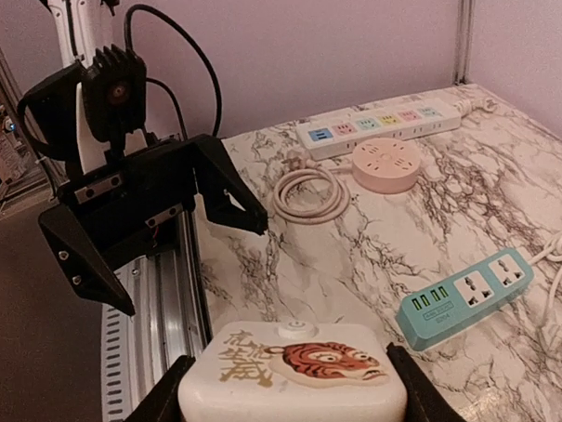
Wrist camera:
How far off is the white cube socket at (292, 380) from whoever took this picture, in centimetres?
6.9
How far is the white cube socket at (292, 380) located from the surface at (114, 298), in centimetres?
11.4
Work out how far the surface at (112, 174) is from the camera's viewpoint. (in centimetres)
20.1
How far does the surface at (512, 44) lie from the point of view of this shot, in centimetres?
52.0
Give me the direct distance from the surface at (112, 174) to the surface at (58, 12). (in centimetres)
27.4
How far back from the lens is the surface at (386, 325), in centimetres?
29.5
